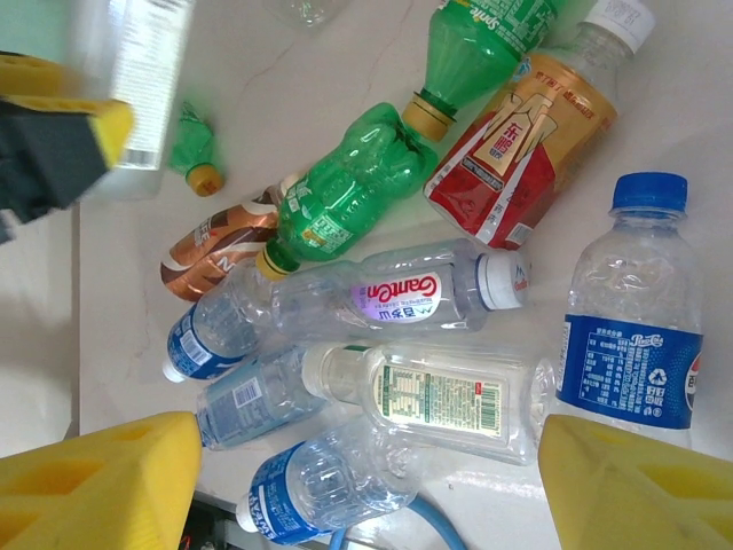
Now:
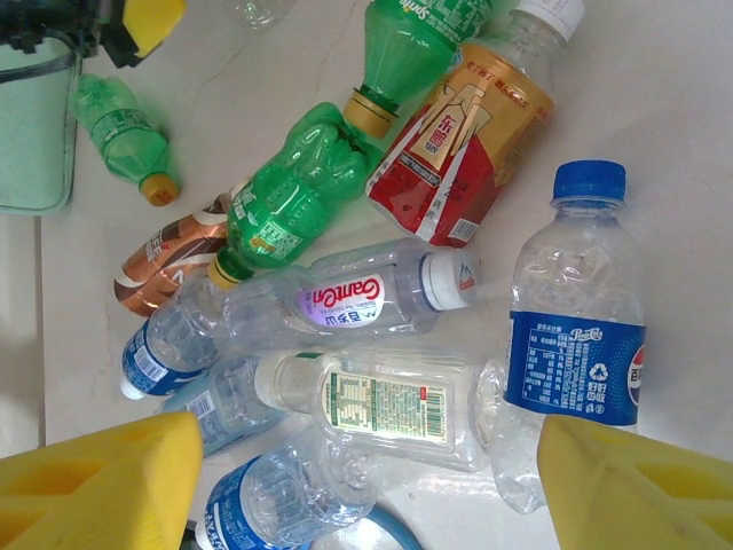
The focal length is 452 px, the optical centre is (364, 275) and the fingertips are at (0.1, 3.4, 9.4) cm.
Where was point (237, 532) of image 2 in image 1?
[283, 513]
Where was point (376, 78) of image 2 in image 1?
[437, 83]
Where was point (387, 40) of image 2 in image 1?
[452, 47]
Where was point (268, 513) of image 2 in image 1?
[315, 497]
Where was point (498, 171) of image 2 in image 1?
[559, 178]
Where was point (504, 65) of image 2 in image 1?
[573, 76]
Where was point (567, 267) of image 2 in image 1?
[628, 275]
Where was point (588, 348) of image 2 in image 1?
[648, 354]
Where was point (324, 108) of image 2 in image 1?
[383, 108]
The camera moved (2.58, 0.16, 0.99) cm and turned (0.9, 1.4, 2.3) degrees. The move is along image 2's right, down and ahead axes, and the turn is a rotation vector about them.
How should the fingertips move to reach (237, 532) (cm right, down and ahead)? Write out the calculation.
In image 1: (283, 513)
Lens distortion: small
Without the rotation = (283, 513) rotated by (-0.9, -1.4, -2.3) degrees = (281, 527)
Disparity in x = 281 - 237 = 44 px
Pixels from centre = 281 - 364 = -83 px
Depth = (focal length * move right - pixels from centre * move ahead) / disparity = (452 * 2.58 - (-83) * 0.99) / 44 = (1166.16 - (-82.17)) / 44 = 1248.33 / 44 = 28.4 cm
Right of the camera ~ -8.1 cm
Down from the camera ~ 16.4 cm
From the fingertips = (right, down, depth) - fingertips = (-8.1, 16.4, 28.4) - (0.1, 3.4, 9.4) = (-8.2, 13.0, 19.0) cm
Between the fingers? no
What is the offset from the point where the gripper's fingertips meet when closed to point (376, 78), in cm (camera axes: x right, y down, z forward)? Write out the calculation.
In image 1: (437, 83)
Lens distortion: small
Without the rotation = (437, 83) rotated by (-0.9, -1.4, -2.3) degrees = (418, 89)
Disparity in x = 418 - 376 = 42 px
Pixels from centre = 418 - 364 = 54 px
Depth = (focal length * move right - pixels from centre * move ahead) / disparity = (452 * 2.58 - 54 * 0.99) / 42 = (1166.16 - 53.46) / 42 = 1112.7 / 42 = 26.5 cm
Right of the camera = (x - centre x) * depth / focal length = (376 - 364) * 26.5 / 452 = 0.7 cm
Down from the camera = (y - centre y) * depth / focal length = (78 - 275) * 26.5 / 452 = -11.5 cm
From the fingertips = (right, down, depth) - fingertips = (0.7, -11.5, 26.5) - (0.1, 3.4, 9.4) = (0.6, -14.9, 17.1) cm
Between the fingers? no
